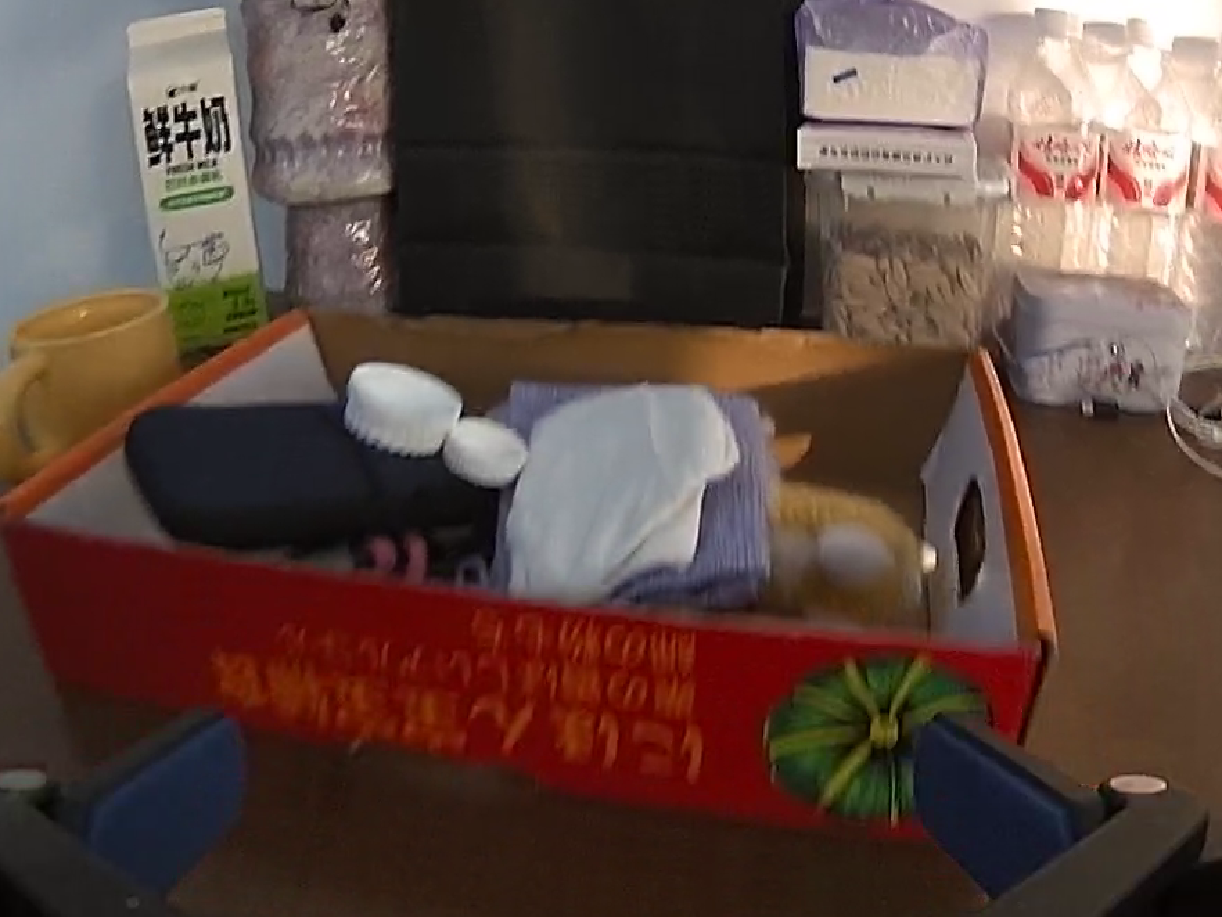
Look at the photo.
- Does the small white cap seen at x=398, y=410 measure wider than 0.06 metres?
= no
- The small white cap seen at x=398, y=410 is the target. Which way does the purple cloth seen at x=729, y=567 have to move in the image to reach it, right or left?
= left
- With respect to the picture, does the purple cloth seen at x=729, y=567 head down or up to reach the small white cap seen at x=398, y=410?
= up
